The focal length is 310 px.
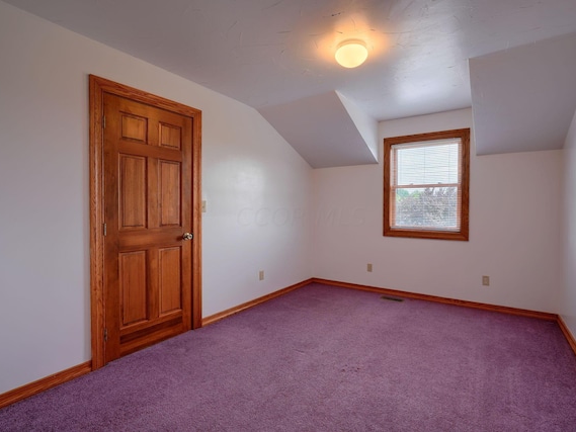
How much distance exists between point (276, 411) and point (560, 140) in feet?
12.1

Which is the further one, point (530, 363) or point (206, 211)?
point (206, 211)

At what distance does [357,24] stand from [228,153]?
1.91 metres

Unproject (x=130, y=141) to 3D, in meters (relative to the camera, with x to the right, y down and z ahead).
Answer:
(-1.29, -0.61, 2.61)

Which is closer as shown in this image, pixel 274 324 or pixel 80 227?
pixel 80 227

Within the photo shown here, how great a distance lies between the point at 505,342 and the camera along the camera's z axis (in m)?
2.73

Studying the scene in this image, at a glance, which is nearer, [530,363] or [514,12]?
[514,12]

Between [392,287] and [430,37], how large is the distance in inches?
124

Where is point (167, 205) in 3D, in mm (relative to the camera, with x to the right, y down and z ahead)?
(-1104, -92, 2914)

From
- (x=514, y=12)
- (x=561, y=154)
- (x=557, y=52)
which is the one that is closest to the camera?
(x=514, y=12)

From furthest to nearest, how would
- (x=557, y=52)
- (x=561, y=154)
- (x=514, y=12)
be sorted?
(x=561, y=154)
(x=557, y=52)
(x=514, y=12)

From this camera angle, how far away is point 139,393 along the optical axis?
209 cm

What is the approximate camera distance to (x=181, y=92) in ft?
9.83

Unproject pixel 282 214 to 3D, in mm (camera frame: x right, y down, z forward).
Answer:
(-67, -13, 4401)

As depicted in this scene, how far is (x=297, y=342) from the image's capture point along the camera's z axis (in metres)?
2.82

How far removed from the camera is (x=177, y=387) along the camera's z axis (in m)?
2.14

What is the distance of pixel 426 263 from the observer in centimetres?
404

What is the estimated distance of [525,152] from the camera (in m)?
3.37

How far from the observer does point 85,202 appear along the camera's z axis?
92.9 inches

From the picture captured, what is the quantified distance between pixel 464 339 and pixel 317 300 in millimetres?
1757

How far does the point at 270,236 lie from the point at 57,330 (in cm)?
245

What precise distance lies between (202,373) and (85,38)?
2593 millimetres

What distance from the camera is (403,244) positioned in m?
4.23
